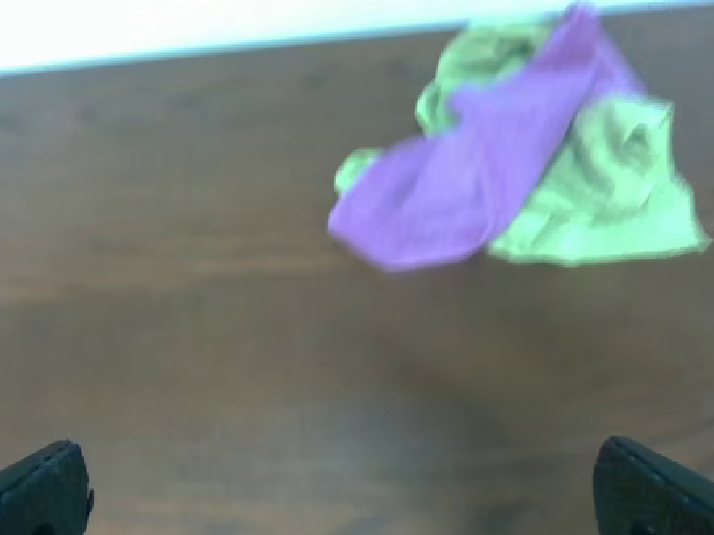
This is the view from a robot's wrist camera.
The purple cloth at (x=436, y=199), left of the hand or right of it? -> The purple cloth at (x=436, y=199) lies to the gripper's right.
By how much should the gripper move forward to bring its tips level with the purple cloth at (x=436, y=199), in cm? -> The approach-axis offset between the TCP and the purple cloth at (x=436, y=199) is 30.1 centimetres.
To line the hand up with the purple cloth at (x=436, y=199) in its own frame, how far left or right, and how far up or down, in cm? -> The in-plane displacement from the gripper axis to the purple cloth at (x=436, y=199) amounts to 7.3 centimetres to the right and 2.8 centimetres down.
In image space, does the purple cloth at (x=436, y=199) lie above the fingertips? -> Yes.
